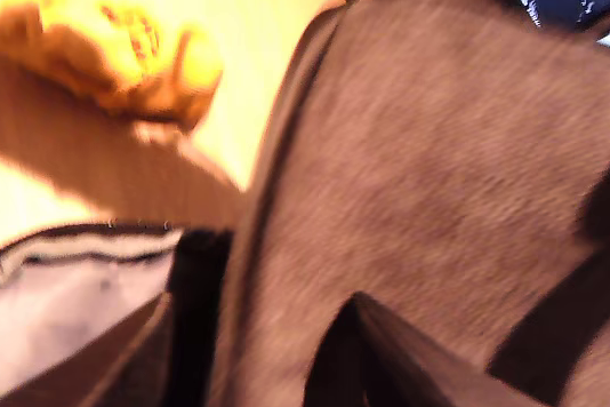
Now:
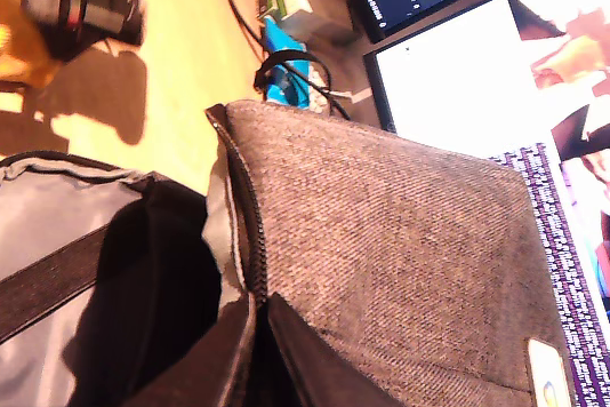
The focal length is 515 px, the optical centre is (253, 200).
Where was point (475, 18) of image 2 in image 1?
out of view
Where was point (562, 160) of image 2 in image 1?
out of view
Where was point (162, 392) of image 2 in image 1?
on the gripper
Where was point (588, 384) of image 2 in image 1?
out of view
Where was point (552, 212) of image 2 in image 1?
out of view
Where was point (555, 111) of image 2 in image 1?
out of view
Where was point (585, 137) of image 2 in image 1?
out of view
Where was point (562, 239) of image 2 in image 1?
out of view
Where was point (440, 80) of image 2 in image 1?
out of view
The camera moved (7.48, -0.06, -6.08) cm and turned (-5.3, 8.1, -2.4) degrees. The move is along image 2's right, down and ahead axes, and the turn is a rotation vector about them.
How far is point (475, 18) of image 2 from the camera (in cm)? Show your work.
Same point in image 1: out of view, so can't triangulate
Estimated depth ≈ 54.3 cm
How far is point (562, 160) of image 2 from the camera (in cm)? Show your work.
Same point in image 1: out of view, so can't triangulate
Estimated depth ≈ 49.7 cm
